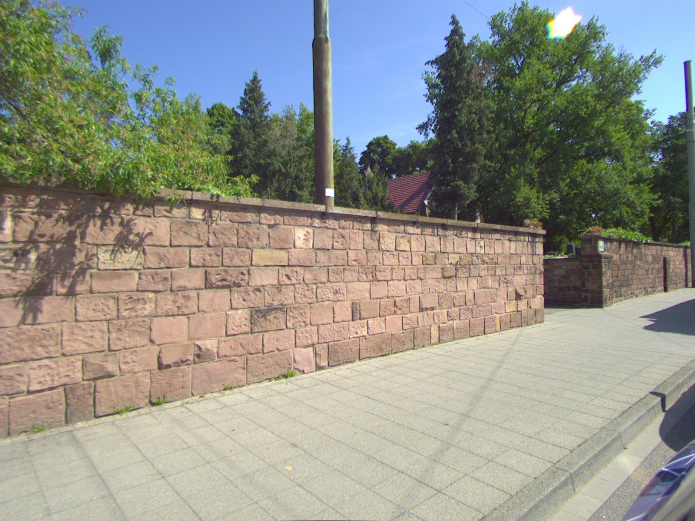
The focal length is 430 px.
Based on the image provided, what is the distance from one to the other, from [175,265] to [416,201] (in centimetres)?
4574

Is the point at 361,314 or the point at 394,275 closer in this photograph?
the point at 361,314

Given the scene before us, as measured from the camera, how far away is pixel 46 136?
3.18 m

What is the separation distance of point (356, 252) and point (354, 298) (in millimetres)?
597

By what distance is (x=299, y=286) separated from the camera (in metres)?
5.05

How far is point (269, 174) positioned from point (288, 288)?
69.7 feet

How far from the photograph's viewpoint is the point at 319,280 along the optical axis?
5244 mm

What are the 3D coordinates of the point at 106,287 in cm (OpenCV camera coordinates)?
(-207, 23, 361)

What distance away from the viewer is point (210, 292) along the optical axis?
428cm

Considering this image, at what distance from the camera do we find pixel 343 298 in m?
5.51

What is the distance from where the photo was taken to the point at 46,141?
3.08 metres

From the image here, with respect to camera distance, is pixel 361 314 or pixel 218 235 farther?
pixel 361 314

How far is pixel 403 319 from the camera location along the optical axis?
6306 millimetres

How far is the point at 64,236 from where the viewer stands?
3396 millimetres

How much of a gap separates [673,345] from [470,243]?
11.4 ft

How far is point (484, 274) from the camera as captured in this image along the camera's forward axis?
25.9 ft

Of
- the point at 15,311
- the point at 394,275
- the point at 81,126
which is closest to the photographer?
the point at 15,311

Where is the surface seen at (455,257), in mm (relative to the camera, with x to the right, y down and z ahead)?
(1793, -56, 7252)

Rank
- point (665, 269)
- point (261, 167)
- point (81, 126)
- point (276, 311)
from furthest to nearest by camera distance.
point (261, 167), point (665, 269), point (276, 311), point (81, 126)

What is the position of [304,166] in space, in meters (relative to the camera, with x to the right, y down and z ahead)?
(-2.55, -5.26, 24.95)

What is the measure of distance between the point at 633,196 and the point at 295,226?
30077 millimetres

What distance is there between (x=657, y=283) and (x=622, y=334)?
441 inches

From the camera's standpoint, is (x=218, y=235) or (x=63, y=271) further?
(x=218, y=235)
